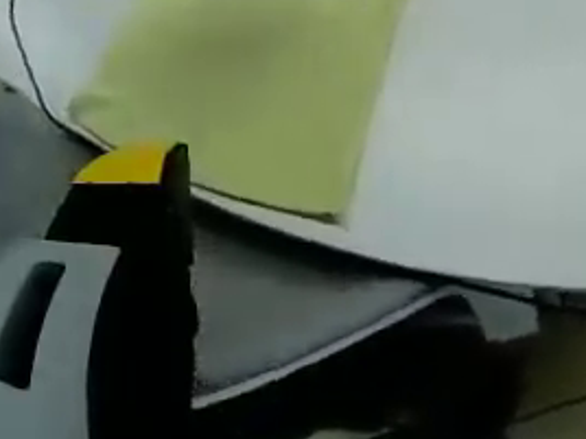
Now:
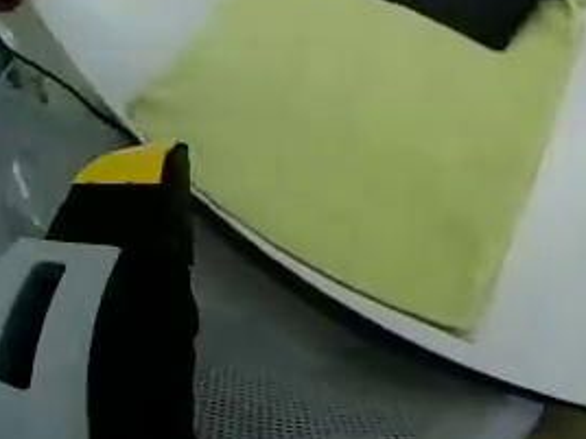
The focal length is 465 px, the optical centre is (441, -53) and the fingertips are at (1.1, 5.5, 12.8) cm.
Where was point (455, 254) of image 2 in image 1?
[323, 154]
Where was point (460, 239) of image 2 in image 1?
[326, 141]
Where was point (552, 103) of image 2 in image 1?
[391, 25]
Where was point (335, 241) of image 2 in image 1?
[231, 164]
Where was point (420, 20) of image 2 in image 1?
out of view
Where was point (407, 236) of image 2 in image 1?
[285, 148]
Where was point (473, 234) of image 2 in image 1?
[336, 136]
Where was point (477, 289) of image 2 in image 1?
[342, 179]
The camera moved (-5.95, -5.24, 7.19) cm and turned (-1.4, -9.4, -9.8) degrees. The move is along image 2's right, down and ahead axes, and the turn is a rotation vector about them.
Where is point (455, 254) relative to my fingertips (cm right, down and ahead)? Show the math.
Same point in image 1: (323, 154)
Lens distortion: too large to triangulate
Depth ≈ 21.4 cm
Right of the camera ≈ 0.8 cm
Down from the camera ≈ 16.9 cm
From the fingertips = (right, down, depth) − fingertips = (0.8, 16.9, 21.4) − (1.1, 5.5, 12.8) = (-0.3, 11.4, 8.6) cm
Between the fingers? no
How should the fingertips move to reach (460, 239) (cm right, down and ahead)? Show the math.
Same point in image 1: (326, 141)
Lens distortion: too large to triangulate
Depth ≈ 22.2 cm
Right of the camera ≈ 1.0 cm
Down from the camera ≈ 16.3 cm
From the fingertips = (right, down, depth) − fingertips = (1.0, 16.3, 22.2) − (1.1, 5.5, 12.8) = (-0.1, 10.8, 9.4) cm
Between the fingers? no
